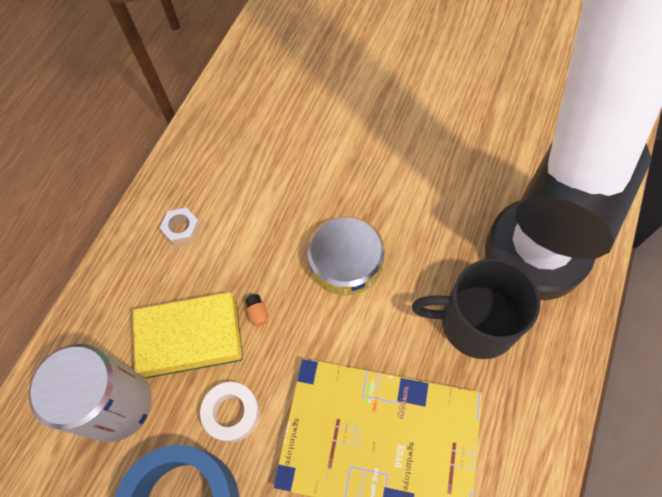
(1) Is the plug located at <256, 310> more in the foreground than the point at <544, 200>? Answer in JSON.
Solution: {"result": false}
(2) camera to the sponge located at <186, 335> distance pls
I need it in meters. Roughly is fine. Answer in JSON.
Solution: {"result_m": 0.58}
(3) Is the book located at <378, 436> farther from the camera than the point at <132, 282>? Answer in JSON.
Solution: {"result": false}
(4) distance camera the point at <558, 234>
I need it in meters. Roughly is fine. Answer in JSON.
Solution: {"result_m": 0.50}
